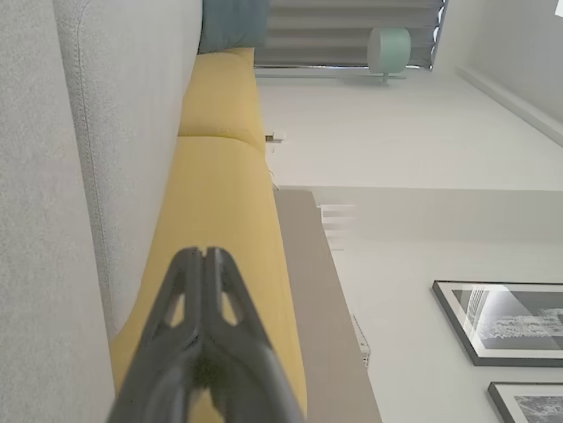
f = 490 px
(1) Judging from the image, how far is the point at (x=359, y=242) from the point at (x=532, y=309) in feet?
Solution: I'd say 2 ft.
(2) what depth is the point at (x=334, y=111) at
[feet]
Solution: The point at (x=334, y=111) sits about 10 ft away.
(3) Let me check the distance from the point at (x=125, y=298) to the point at (x=334, y=111). [feet]
Solution: About 8 ft.
(4) How far from the camera would you say the point at (x=506, y=207) is in feet?
Solution: 8 ft.
(5) Quick one: depth of the point at (x=547, y=187) in feet?
Solution: About 8 ft from the camera.
(6) Need depth of the point at (x=359, y=242) from the camera. [feet]
Solution: Roughly 8 ft.
(7) What's the 3D distance the point at (x=547, y=187) to the point at (x=488, y=238) in feet?
Solution: My estimate is 1 ft.
